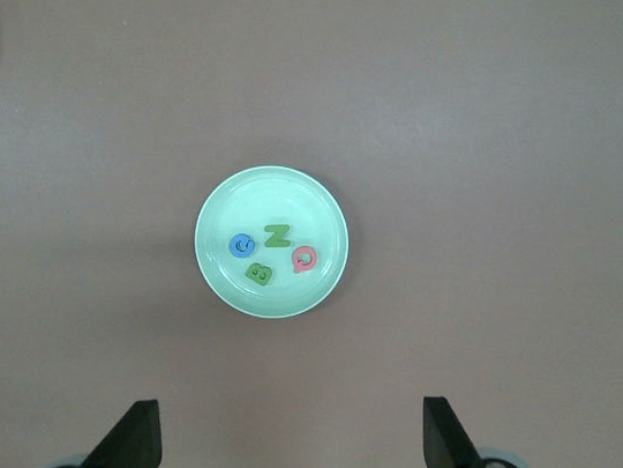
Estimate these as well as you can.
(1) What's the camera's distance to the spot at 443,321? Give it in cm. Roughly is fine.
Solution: roughly 60 centimetres
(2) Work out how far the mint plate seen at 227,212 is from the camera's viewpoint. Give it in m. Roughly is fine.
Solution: roughly 0.59 metres
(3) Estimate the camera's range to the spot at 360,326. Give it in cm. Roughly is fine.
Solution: roughly 61 centimetres
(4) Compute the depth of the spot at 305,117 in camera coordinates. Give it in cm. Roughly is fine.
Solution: roughly 58 centimetres
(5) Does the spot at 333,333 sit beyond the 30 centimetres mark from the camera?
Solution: yes
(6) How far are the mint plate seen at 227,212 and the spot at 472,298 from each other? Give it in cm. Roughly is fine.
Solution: roughly 35 centimetres
